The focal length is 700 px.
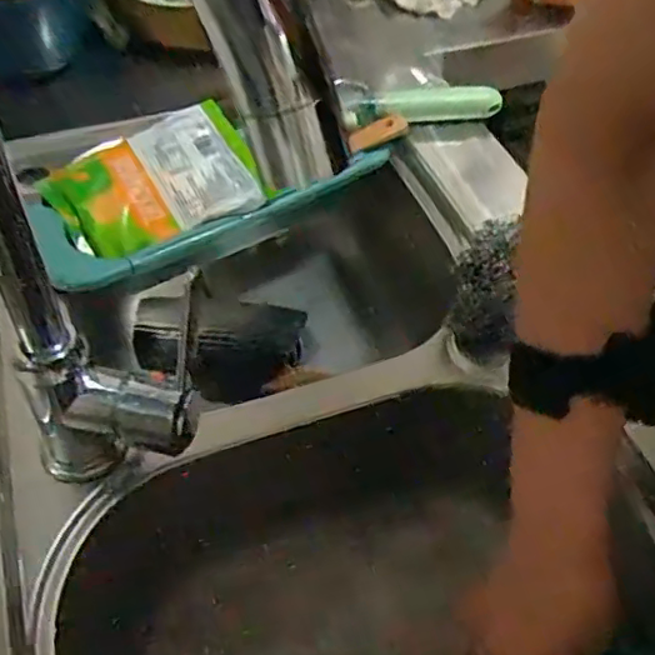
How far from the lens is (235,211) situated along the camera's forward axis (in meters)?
0.570

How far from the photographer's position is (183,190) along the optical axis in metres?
0.559

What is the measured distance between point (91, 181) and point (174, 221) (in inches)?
3.15

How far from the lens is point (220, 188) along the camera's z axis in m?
0.569

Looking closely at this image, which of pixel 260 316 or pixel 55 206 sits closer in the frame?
pixel 55 206

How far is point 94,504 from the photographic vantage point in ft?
1.365

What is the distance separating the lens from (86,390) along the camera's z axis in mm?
386

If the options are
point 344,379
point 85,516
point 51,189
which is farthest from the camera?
point 51,189

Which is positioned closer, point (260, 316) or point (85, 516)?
point (85, 516)

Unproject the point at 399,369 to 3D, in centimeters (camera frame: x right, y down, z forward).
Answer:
(4.9, 2.9, 47.9)

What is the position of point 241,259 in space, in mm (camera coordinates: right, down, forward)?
(-74, -59, 605)

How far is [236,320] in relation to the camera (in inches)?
25.17

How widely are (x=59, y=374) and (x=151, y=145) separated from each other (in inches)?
10.69

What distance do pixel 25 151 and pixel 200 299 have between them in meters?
0.213

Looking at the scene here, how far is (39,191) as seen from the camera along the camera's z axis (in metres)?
0.560

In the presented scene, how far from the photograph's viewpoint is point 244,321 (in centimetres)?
64.1

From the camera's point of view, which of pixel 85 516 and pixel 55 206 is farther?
pixel 55 206

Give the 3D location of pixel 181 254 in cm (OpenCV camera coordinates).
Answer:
(-11.9, -6.0, 57.1)

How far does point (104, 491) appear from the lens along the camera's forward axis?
41.7 centimetres

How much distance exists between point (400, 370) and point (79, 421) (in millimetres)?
209

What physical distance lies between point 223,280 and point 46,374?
0.265 m

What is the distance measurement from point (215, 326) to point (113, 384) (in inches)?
9.88

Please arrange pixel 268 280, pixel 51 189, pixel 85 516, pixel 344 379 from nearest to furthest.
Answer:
pixel 85 516, pixel 344 379, pixel 51 189, pixel 268 280
